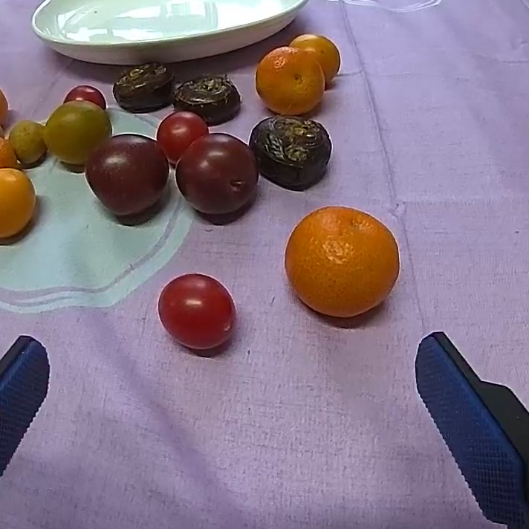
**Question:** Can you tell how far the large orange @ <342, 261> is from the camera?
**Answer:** Approx. 16.6 cm.

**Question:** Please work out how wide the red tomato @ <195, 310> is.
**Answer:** Approx. 3.2 cm.

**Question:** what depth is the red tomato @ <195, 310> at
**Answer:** Approx. 16.5 cm.

